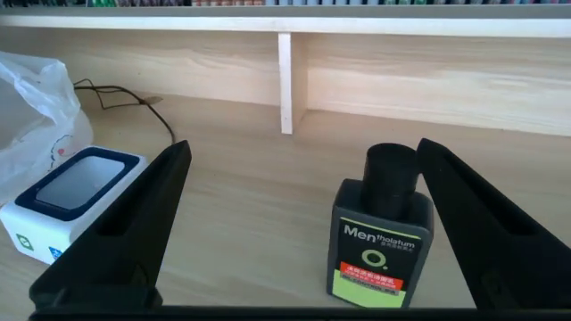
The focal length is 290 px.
<question>point <228, 58> further than 40 centimetres from cam
Answer yes or no.</question>
<answer>yes</answer>
<question>How far does the camera sit from point <227, 200> in centimeters? Digits only.</question>
<answer>34.3</answer>
<question>From where the camera is, is point <109, 43> the more distant one compared to point <290, 70>? Answer yes or no.</question>
<answer>yes</answer>
<question>Could you estimate how far point <533, 135> is from the camera in centimeters? Digits only.</question>
<answer>41.7</answer>
<question>depth from camera for point <538, 114>
Report lengths in centimeters. Digits only.</question>
<answer>40.1</answer>
